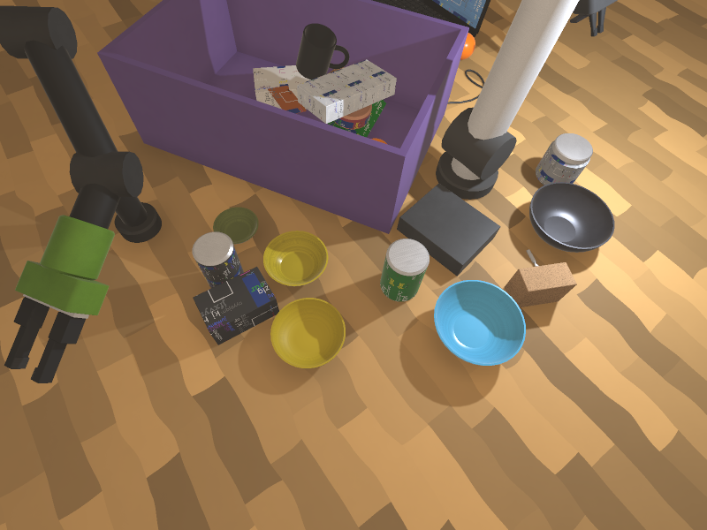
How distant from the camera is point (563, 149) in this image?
2.853 feet

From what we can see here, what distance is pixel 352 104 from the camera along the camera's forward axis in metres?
0.802

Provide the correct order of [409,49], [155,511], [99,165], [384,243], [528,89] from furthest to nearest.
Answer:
[409,49] → [384,243] → [528,89] → [155,511] → [99,165]

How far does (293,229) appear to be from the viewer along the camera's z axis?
0.855 meters

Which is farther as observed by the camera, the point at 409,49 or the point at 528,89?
the point at 409,49

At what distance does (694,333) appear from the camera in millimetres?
779

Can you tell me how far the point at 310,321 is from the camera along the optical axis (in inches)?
29.62

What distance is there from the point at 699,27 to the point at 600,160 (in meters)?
0.760

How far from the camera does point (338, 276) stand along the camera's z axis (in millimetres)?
806

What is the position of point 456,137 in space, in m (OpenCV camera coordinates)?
(0.205, -0.255, 0.833)

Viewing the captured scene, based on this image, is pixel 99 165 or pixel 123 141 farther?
pixel 123 141

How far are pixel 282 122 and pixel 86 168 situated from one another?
0.312 m

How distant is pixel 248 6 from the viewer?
1.009 m

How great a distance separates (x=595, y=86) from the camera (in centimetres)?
113.4

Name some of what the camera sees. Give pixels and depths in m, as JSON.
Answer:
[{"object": "bowl", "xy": [295, 258], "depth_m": 0.816}, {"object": "card", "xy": [286, 99], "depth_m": 0.958}, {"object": "box", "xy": [448, 228], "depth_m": 0.821}, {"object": "mug", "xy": [315, 56], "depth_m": 0.845}]

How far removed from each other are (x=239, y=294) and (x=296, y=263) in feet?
0.465

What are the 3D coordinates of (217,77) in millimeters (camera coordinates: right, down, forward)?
(-350, -484, 1077)

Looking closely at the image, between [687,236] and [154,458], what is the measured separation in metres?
1.106
